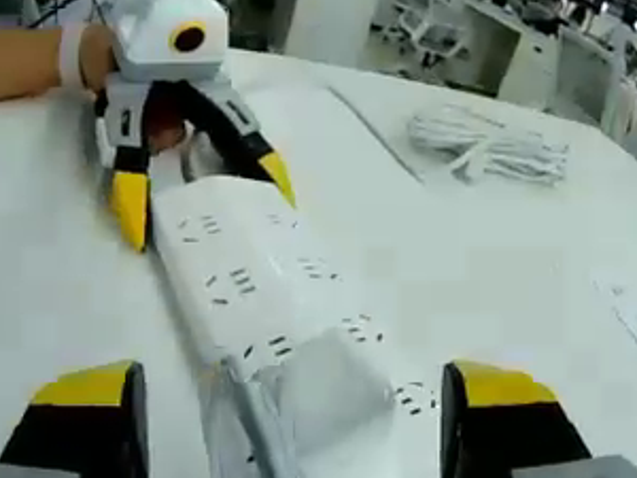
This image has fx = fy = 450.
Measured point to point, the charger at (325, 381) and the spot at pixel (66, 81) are 338 millimetres apart.
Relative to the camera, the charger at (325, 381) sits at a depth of 193 millimetres.
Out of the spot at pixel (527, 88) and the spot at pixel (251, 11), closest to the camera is the spot at pixel (251, 11).
